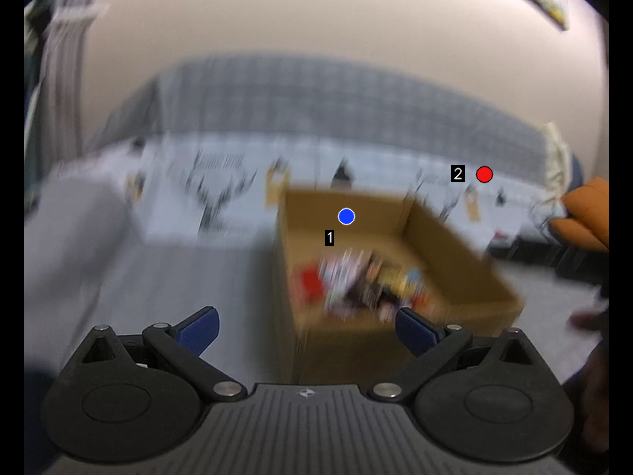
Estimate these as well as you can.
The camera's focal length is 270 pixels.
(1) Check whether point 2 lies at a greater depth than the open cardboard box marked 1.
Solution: Yes.
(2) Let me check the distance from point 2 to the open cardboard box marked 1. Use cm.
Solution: 62.6 cm.
